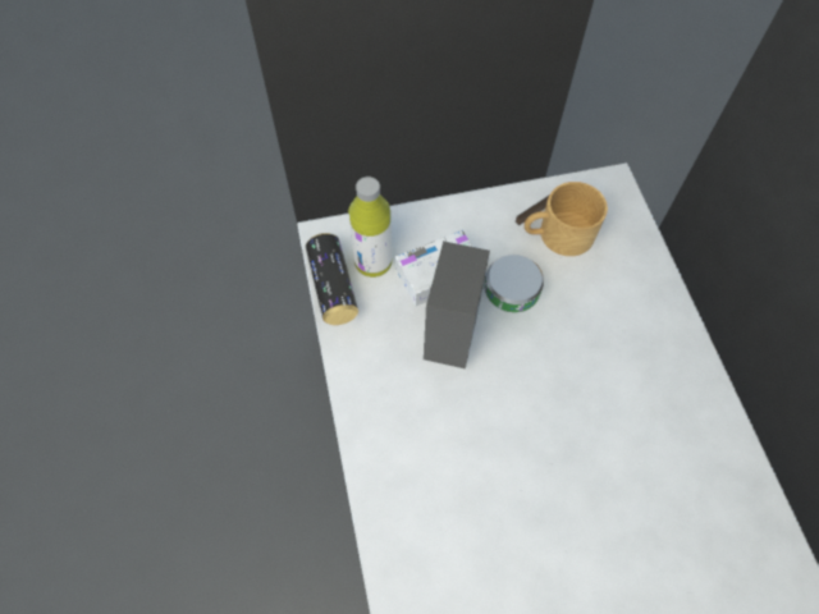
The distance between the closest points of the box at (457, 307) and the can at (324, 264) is 105 mm.
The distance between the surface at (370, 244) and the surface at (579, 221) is 350 mm.
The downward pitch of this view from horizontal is 62 deg.
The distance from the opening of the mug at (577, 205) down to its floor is 72 mm.
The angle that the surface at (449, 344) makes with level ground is 90 deg.
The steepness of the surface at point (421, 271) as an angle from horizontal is 0 deg.
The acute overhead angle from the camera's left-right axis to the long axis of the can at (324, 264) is 75 deg.
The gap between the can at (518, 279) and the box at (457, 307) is 21 mm.
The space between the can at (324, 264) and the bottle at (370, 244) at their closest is 14 mm.
